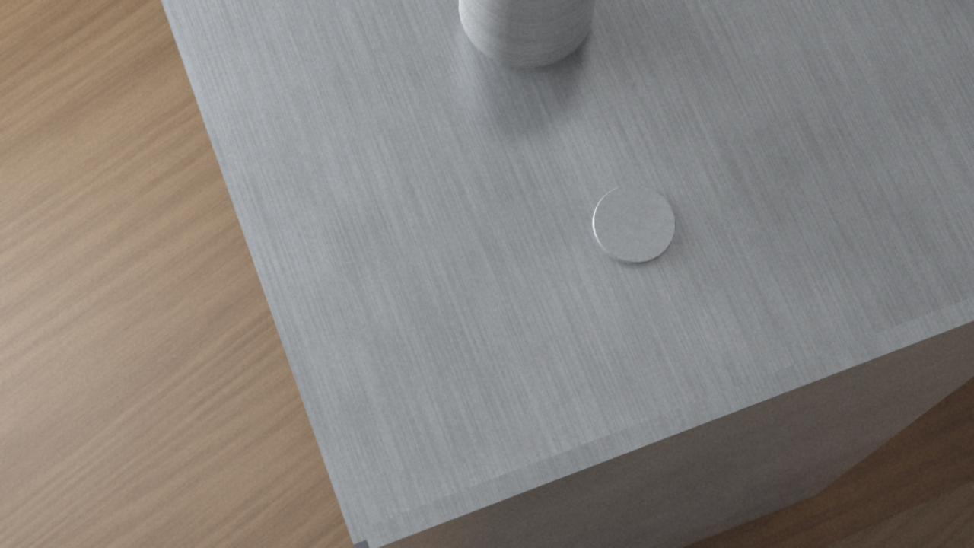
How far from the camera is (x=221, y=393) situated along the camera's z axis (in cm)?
75.1

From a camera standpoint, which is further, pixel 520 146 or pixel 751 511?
pixel 751 511

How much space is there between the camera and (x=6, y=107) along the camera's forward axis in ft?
2.619

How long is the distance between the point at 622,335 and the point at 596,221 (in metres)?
0.032

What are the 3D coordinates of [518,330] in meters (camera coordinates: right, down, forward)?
(0.008, 0.015, 0.385)

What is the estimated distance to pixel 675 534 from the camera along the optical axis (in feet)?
2.123

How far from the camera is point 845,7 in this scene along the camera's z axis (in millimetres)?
417

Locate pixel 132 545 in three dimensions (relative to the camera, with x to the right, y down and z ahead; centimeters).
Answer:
(-17.4, 13.4, 72.6)

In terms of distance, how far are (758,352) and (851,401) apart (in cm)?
7.8

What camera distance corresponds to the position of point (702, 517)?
619 mm

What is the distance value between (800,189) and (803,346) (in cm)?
4.4

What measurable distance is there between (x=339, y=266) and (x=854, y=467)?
16.93 inches

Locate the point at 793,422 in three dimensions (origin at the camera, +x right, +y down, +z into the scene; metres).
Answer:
(0.092, 0.044, 0.442)

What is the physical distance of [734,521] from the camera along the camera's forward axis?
702mm

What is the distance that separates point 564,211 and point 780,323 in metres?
0.064

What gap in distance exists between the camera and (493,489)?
1.220 feet

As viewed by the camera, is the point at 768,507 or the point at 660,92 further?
the point at 768,507

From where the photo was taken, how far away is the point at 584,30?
0.406m

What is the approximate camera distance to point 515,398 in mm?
380

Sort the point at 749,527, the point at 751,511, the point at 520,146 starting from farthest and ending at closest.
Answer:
the point at 749,527 > the point at 751,511 > the point at 520,146

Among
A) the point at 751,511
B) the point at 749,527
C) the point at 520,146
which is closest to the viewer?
the point at 520,146

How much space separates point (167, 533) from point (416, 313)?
1.270ft
